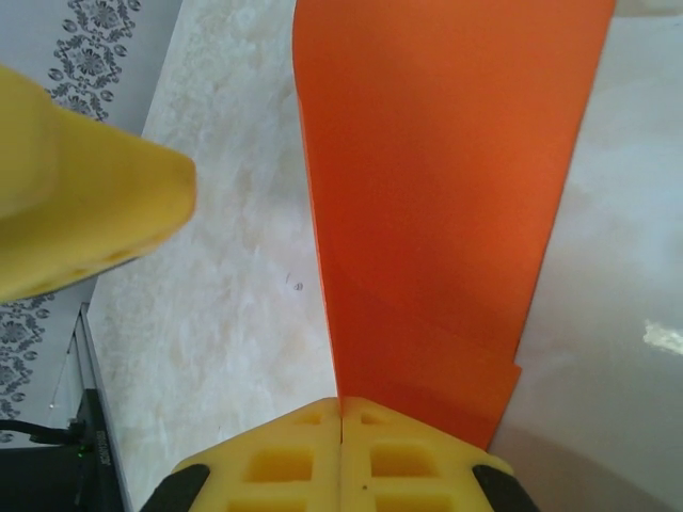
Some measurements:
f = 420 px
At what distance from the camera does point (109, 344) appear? 0.389 m
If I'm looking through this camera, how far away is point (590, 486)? 0.078 m
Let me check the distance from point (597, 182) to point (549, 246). 0.017 m
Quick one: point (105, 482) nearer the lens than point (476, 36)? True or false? False
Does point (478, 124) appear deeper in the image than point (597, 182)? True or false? True
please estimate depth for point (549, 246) 0.094 m
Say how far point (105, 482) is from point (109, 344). 0.143 m
